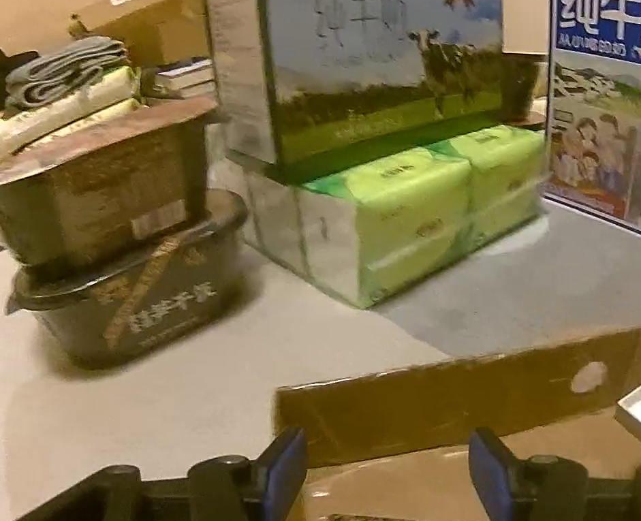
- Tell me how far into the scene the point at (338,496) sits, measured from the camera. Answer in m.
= 0.245
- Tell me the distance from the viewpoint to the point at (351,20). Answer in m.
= 0.368
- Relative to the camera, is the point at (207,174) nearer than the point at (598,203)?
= Yes
